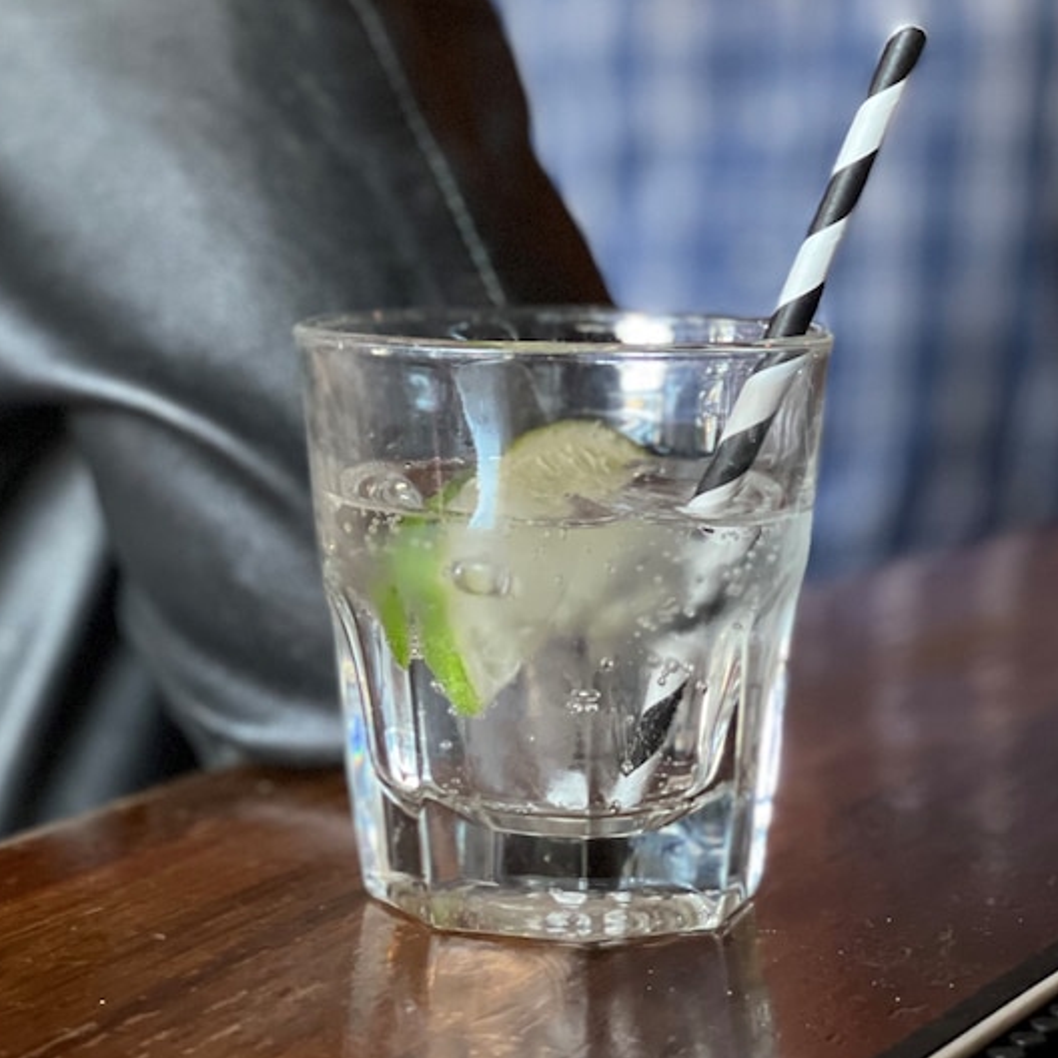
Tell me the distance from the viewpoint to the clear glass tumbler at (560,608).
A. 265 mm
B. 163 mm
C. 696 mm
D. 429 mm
D. 429 mm
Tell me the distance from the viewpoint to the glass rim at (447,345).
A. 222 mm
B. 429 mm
B. 429 mm
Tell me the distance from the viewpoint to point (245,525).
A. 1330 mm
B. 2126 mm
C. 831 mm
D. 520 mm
D. 520 mm
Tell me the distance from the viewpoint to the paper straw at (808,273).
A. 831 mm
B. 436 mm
B. 436 mm
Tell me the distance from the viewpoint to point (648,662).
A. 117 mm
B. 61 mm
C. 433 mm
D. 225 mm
C. 433 mm
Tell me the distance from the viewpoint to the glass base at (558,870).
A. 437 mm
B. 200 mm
A. 437 mm
